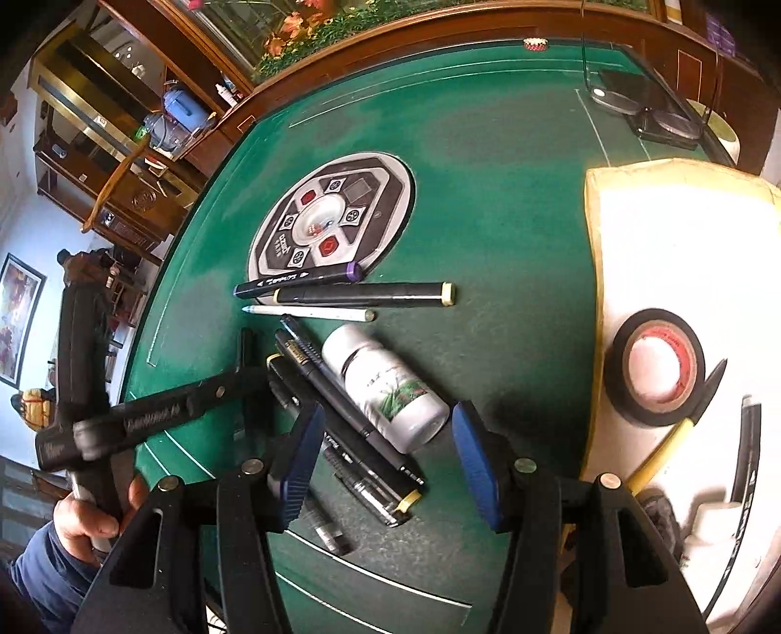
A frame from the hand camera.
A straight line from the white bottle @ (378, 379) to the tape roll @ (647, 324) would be 0.15 meters long.
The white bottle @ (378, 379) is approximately 0.03 meters in width.
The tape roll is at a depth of 0.11 meters.
